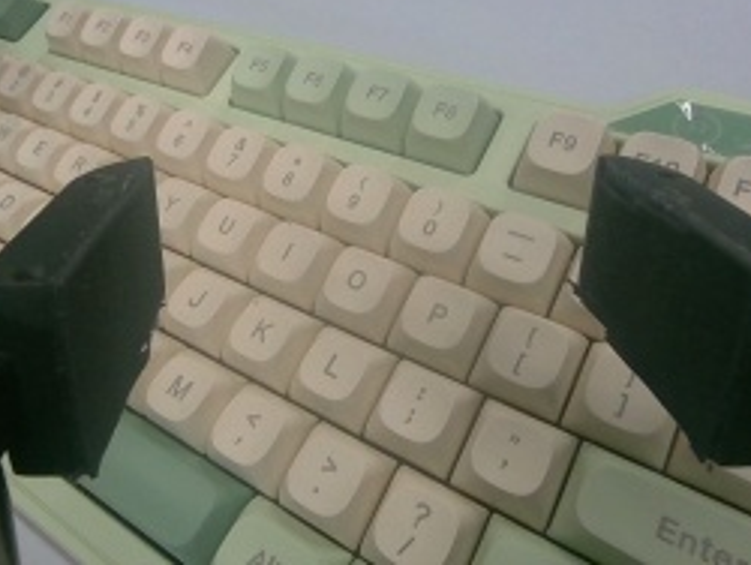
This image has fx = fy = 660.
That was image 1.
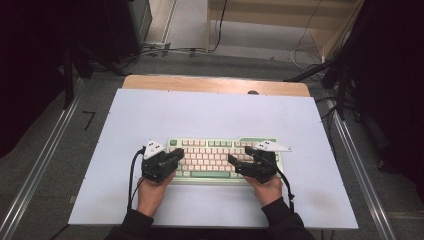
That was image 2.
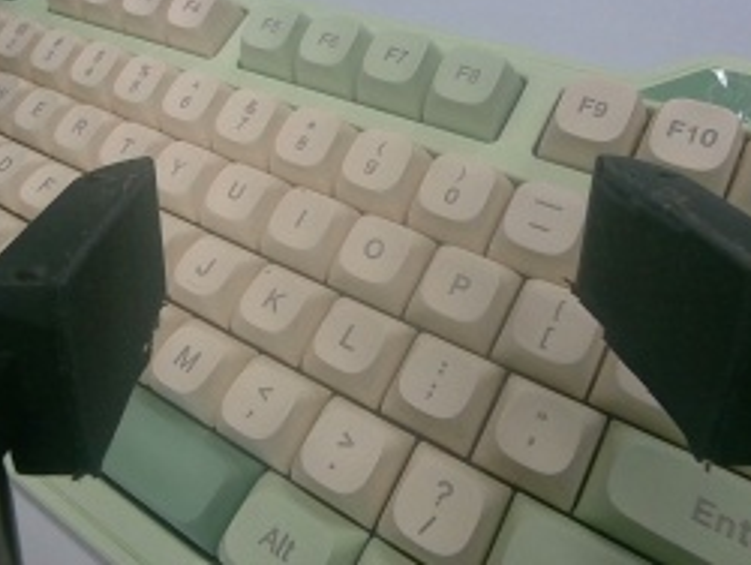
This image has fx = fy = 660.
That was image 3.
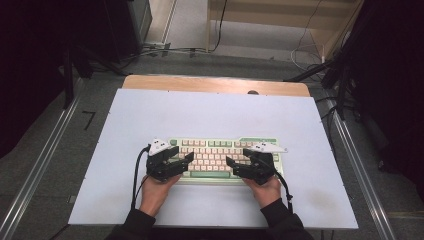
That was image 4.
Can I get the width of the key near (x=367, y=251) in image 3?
1.7 centimeters
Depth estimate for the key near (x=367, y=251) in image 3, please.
13.7 centimeters
